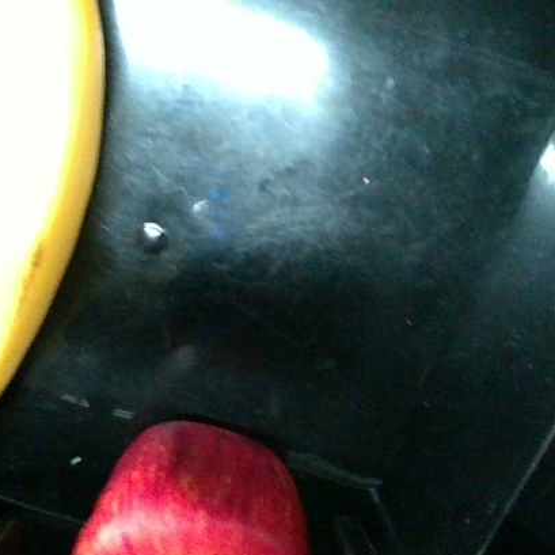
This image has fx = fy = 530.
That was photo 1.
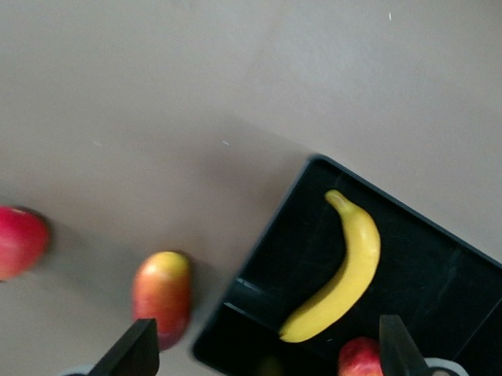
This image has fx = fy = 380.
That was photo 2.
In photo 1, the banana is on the left.
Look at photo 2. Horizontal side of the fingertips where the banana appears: right
